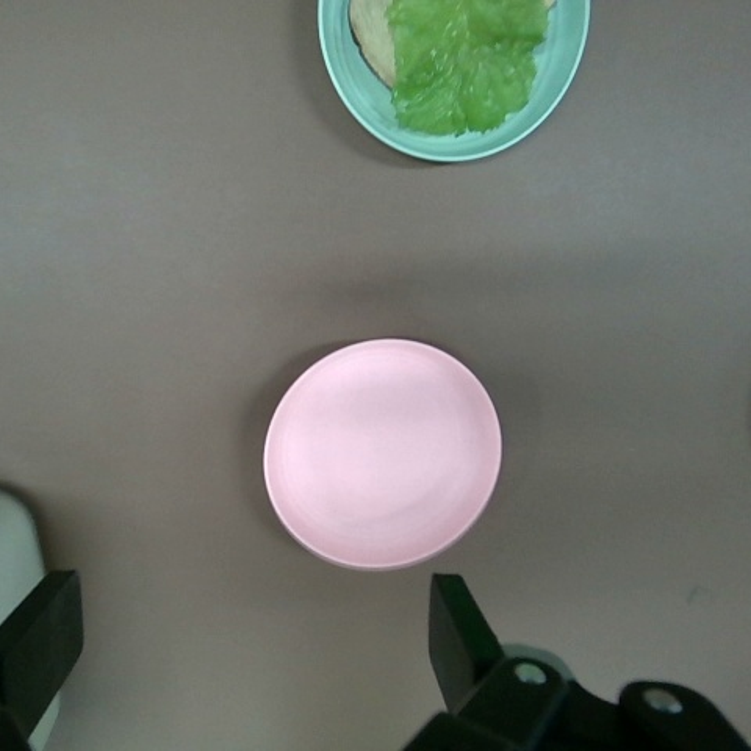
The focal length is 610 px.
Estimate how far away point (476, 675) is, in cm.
11.4
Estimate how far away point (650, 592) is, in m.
0.581
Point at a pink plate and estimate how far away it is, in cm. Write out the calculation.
Pixel: (385, 454)
Edges: (263, 454), (501, 454)
Apparent span = 501 - 263 = 238 px
Real span ≈ 20.0 cm
Depth = focal length × real span / apparent span = 610 × 20.0 / 238 = 51.3 cm
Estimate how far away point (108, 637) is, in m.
0.552
